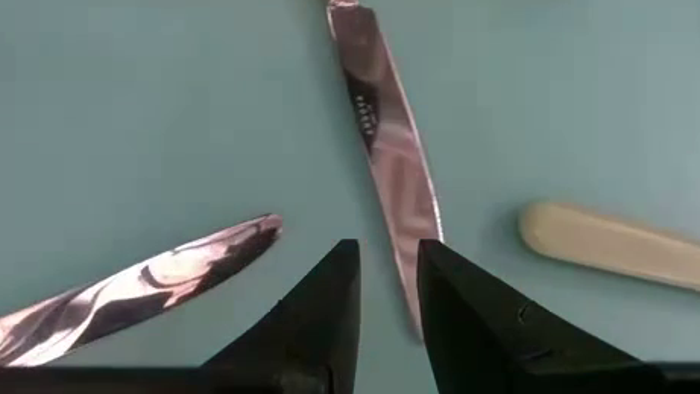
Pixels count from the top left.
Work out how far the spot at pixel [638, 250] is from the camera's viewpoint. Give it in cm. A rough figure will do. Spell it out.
fifteen centimetres
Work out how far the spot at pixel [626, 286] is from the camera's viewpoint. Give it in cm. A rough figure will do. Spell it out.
fifteen centimetres
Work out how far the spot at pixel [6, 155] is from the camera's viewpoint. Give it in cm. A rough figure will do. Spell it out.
fifteen centimetres
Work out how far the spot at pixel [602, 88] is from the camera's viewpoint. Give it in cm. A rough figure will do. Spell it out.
seventeen centimetres
